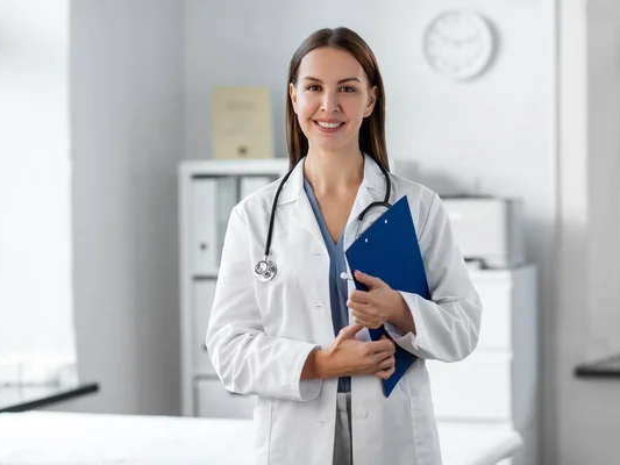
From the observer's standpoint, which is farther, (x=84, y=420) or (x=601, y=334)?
(x=601, y=334)

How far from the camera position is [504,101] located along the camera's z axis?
480 cm

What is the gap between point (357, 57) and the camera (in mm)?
1521

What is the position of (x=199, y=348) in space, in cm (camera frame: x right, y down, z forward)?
(-47, 49, 467)

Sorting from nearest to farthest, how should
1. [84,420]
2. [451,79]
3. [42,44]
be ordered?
[84,420], [42,44], [451,79]

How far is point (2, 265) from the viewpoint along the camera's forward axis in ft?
13.4

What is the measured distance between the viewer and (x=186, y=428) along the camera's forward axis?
8.63ft

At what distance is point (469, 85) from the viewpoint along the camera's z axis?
15.9 ft

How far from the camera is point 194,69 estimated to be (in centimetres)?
521

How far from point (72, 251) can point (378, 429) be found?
2834 mm

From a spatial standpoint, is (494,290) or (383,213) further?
(494,290)

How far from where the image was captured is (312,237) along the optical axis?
60.3 inches

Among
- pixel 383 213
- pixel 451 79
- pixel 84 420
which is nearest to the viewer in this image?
pixel 383 213

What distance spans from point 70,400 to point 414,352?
2849 millimetres

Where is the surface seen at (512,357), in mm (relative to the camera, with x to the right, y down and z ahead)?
(763, 471, 4171)

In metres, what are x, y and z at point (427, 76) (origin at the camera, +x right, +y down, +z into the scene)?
(0.52, -0.69, 4.89)

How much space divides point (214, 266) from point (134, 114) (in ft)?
2.43

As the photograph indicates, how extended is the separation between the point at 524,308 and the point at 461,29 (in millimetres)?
1274

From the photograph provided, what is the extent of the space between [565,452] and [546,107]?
1476 mm

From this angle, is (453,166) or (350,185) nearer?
(350,185)

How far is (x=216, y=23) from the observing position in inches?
204

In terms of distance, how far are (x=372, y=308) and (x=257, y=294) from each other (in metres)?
0.19

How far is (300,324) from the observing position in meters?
1.52
